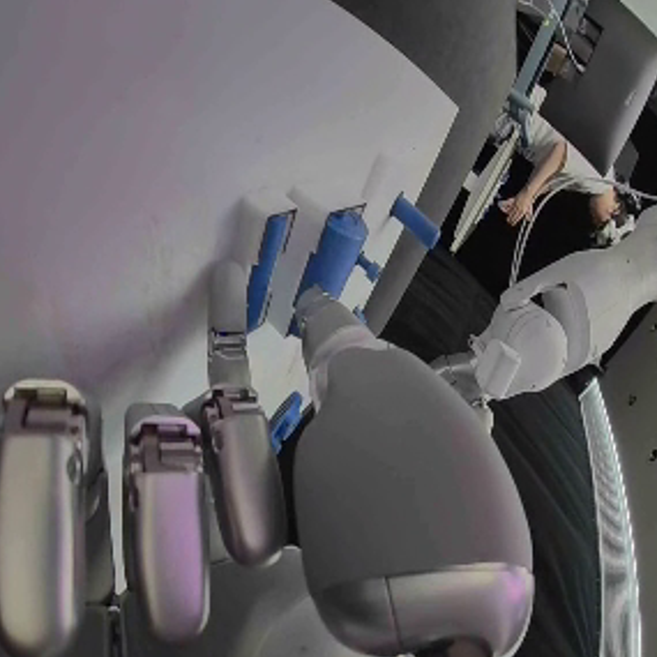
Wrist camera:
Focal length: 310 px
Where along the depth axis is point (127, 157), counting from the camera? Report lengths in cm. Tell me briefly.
7.1 centimetres, roughly.
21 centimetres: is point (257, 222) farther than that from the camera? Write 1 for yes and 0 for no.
0
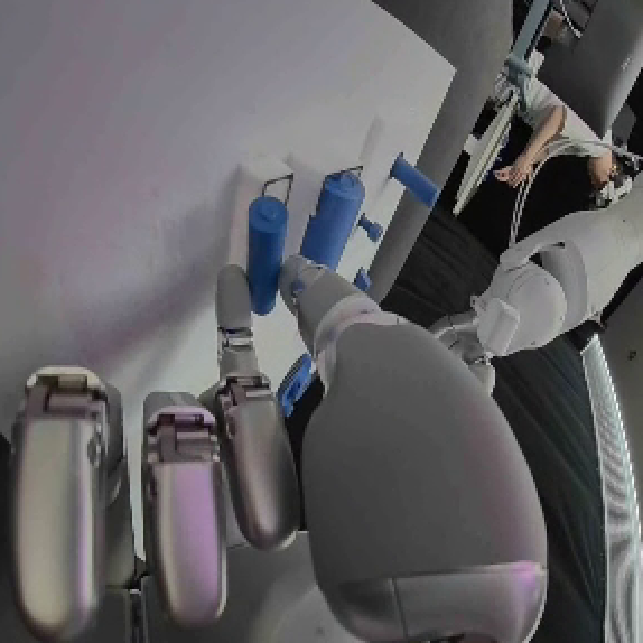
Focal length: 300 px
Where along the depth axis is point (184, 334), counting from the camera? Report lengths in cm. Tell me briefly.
14.8 centimetres, roughly.
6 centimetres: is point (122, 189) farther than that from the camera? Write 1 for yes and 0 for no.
1
